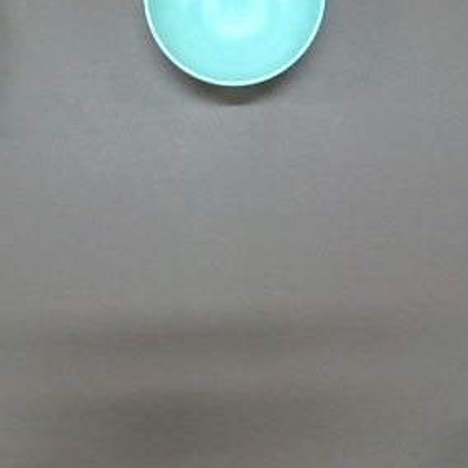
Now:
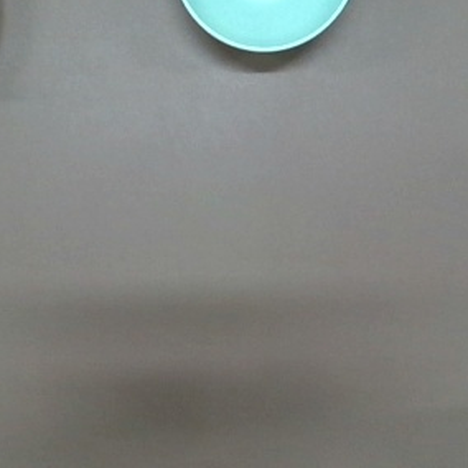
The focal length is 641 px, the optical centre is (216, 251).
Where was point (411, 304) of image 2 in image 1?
[389, 327]
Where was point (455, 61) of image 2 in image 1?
[424, 90]
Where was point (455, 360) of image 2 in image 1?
[436, 382]
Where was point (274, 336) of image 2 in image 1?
[255, 364]
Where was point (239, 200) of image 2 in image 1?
[217, 229]
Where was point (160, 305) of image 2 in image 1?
[142, 335]
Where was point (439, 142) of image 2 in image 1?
[411, 168]
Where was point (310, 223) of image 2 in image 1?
[288, 250]
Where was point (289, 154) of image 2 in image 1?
[264, 183]
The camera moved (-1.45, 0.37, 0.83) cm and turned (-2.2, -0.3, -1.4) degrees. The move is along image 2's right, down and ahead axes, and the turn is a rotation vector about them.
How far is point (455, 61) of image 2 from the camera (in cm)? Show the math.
Same point in image 1: (424, 90)
Lens distortion: small
Corrected for the turn = (424, 90) rotated by (2.2, 0.3, 1.4) degrees = (434, 69)
Disparity in x = 434 - 455 = -21 px
Pixels from centre = 434 - 216 = 218 px
Depth = (focal length × move right - pixels from centre × move ahead) / disparity = (641 × (-1.45) - 218 × 0.83) / (-21) = (-929.45 - 180.94) / (-21) = -1110.39 / (-21) = 52.9 cm
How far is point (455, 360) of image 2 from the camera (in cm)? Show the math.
Same point in image 1: (436, 382)
Lens distortion: small
Corrected for the turn = (436, 382) rotated by (2.2, 0.3, 1.4) degrees = (435, 362)
Disparity in x = 435 - 455 = -20 px
Pixels from centre = 435 - 216 = 219 px
Depth = (focal length × move right - pixels from centre × move ahead) / disparity = (641 × (-1.45) - 219 × 0.83) / (-20) = (-929.45 - 181.77) / (-20) = -1111.22 / (-20) = 55.6 cm
